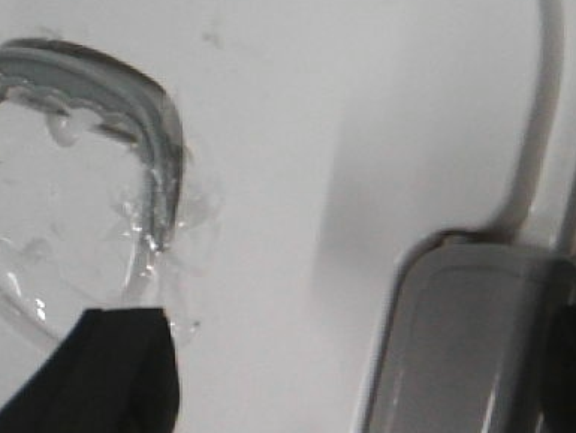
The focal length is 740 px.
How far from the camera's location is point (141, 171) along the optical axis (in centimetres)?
22.5

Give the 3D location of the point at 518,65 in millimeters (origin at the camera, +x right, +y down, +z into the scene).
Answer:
(45, -30, 142)

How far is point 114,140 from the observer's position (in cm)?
23.6

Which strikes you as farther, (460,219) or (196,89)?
(196,89)

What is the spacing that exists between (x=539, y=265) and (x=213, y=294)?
0.09 meters

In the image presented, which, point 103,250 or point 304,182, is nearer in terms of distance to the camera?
point 304,182

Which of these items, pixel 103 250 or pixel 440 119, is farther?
pixel 103 250

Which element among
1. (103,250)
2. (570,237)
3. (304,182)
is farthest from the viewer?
(103,250)

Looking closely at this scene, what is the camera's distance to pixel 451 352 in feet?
0.50

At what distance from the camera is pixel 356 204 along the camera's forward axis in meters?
0.17

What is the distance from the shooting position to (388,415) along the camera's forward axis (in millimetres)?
163

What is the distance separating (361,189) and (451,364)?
44 mm

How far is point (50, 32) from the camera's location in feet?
0.87

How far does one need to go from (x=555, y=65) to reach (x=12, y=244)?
0.21m

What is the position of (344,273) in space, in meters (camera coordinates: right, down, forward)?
(0.013, 0.013, 0.173)

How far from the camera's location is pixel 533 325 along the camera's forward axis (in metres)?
0.14

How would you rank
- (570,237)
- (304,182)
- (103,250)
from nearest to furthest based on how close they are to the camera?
(570,237), (304,182), (103,250)

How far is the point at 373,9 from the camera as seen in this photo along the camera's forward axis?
0.17 metres

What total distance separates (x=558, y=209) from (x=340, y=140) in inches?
2.10

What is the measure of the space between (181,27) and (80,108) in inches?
2.16

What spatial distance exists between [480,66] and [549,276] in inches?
1.73

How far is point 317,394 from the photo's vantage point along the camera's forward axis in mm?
179

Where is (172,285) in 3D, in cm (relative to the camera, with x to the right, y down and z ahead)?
(-3.3, 1.9, 21.7)
